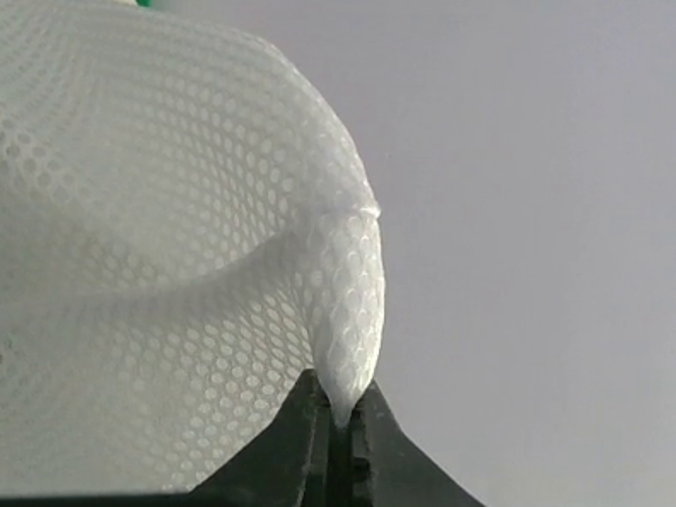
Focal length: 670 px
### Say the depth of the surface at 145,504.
34mm.

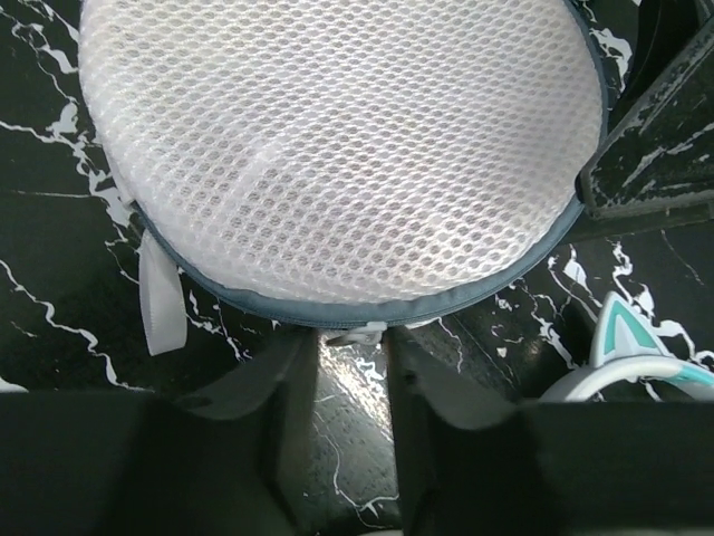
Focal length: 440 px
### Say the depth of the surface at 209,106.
122mm.

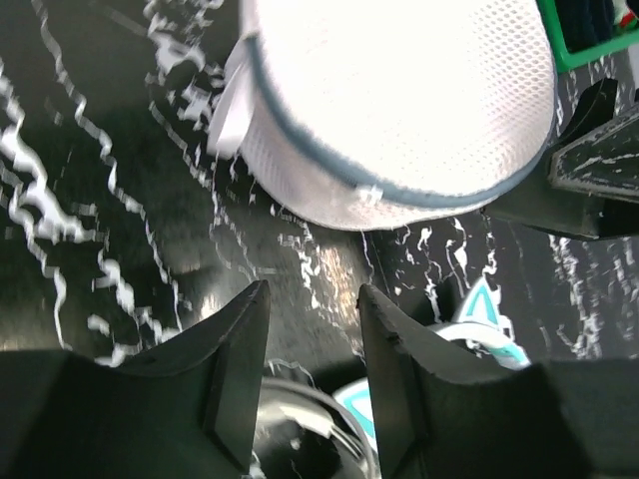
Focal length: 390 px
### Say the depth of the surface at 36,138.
199mm.

